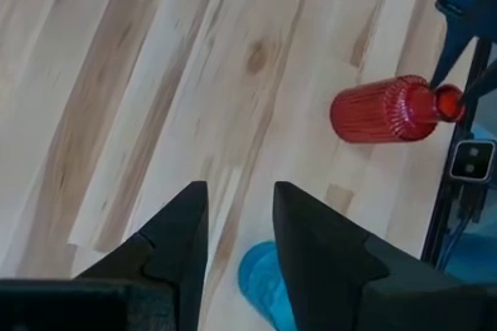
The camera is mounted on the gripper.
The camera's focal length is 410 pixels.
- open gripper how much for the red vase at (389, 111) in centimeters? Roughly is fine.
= 5
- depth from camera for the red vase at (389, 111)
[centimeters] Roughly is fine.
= 34
